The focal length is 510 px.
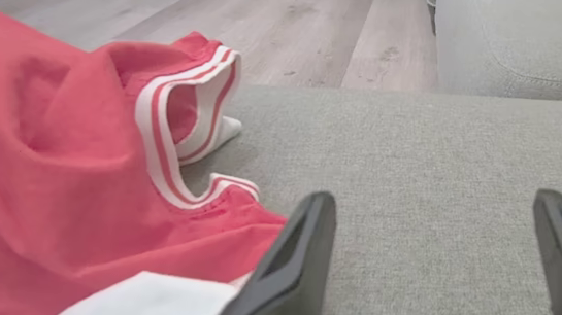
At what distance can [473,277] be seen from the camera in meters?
0.214

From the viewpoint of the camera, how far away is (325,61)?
153.0 centimetres

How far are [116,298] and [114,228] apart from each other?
0.036 m

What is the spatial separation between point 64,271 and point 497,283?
167 mm

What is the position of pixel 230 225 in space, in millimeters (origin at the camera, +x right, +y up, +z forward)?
(-21, -30, 234)

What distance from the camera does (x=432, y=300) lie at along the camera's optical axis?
0.207m

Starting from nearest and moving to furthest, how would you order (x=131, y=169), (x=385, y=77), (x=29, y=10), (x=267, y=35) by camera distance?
(x=131, y=169) < (x=385, y=77) < (x=267, y=35) < (x=29, y=10)

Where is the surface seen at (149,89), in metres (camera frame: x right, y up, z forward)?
(-0.060, 0.033, 0.268)

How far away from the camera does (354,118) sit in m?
0.371

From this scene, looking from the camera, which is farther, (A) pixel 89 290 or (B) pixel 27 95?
(B) pixel 27 95

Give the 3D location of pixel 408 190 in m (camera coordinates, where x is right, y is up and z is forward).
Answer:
(0.070, -0.019, 0.276)

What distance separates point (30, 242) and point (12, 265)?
0.014 meters

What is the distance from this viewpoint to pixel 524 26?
0.650 meters

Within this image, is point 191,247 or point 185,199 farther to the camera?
point 185,199

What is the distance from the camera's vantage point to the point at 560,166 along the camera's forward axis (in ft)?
0.929

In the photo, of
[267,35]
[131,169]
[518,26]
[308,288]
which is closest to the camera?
[308,288]

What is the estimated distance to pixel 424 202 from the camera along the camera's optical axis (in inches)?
10.44

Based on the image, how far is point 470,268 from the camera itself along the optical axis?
0.218 m

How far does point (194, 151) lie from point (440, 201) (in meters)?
0.137

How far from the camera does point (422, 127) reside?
1.143 feet

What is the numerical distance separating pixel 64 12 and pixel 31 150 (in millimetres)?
1942

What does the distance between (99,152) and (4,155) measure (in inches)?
1.18
